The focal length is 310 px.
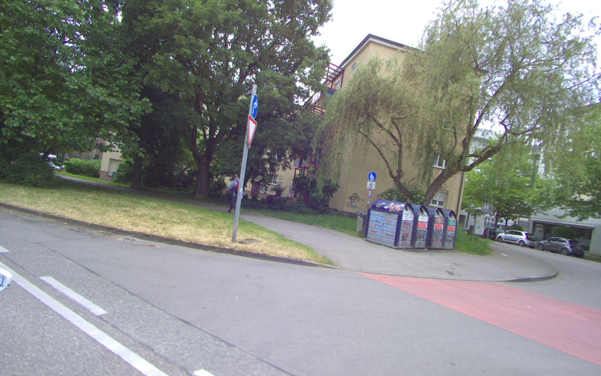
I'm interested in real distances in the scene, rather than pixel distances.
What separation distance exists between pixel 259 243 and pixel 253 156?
10820 millimetres

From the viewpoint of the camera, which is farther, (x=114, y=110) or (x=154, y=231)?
(x=114, y=110)

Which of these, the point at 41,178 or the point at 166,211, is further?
the point at 41,178

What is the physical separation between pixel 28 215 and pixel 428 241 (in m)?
13.4

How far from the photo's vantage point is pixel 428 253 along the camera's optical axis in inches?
450

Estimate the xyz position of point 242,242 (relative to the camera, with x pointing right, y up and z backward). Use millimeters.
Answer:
(-1565, -1160, -8140)

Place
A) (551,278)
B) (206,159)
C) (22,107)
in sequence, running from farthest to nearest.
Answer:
1. (206,159)
2. (22,107)
3. (551,278)

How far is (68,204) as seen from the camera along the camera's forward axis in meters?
10.4

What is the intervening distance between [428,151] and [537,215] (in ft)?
102

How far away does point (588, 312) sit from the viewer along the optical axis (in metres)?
6.67

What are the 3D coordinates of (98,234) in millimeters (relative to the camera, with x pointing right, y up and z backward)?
(-4873, -871, -7410)

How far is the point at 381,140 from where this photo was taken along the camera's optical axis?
22.7 meters

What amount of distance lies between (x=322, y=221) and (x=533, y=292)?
10161 mm

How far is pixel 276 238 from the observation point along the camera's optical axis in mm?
9339

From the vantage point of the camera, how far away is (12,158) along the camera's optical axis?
1485 centimetres

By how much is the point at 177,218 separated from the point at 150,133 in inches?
662

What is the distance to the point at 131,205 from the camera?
12731mm

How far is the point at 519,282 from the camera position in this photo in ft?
30.6

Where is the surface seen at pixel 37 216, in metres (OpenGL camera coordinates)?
(-7.05, -0.52, -8.23)

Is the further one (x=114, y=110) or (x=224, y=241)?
(x=114, y=110)

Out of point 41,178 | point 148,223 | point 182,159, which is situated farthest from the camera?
point 182,159

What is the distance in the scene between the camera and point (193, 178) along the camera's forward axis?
30879 millimetres

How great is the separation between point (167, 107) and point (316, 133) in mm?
8952
